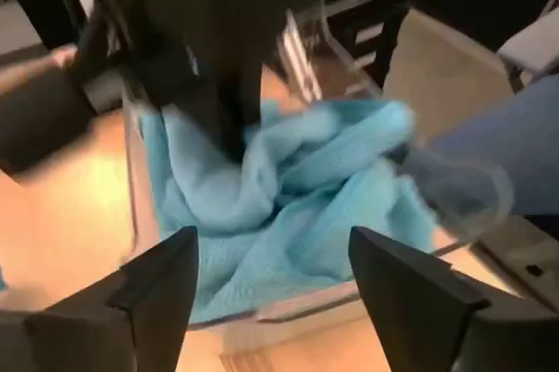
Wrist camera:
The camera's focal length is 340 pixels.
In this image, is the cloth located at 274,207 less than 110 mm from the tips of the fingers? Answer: Yes
